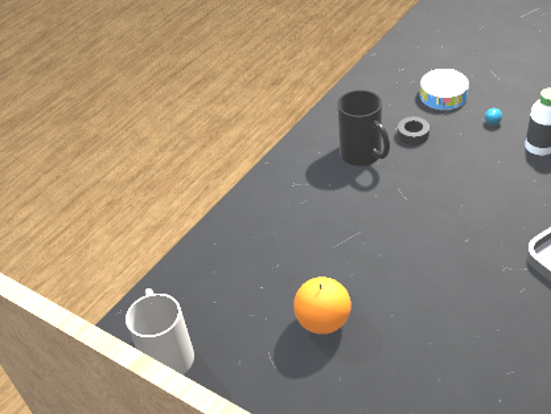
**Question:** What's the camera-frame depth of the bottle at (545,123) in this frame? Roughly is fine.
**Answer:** Around 1.2 m.

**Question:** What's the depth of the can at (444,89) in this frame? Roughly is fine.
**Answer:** Around 1.3 m.

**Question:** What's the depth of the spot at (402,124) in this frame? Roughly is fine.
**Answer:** Around 1.3 m.

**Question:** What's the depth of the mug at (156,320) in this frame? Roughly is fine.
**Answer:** Around 1.0 m.

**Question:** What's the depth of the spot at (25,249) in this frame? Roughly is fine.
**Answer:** Around 2.5 m.

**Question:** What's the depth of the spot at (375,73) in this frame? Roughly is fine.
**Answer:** Around 1.4 m.

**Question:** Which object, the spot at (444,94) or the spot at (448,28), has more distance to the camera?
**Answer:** The spot at (448,28).

